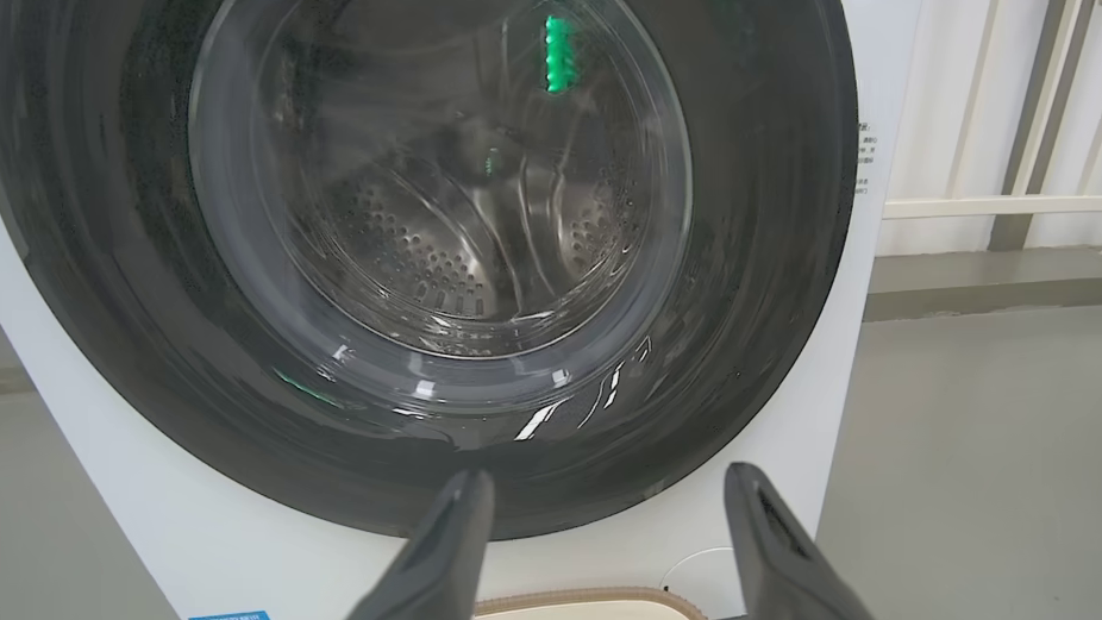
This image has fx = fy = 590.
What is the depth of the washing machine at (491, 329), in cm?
39.2
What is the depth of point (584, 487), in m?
0.422
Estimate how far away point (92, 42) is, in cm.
26.5
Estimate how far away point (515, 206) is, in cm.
39.6
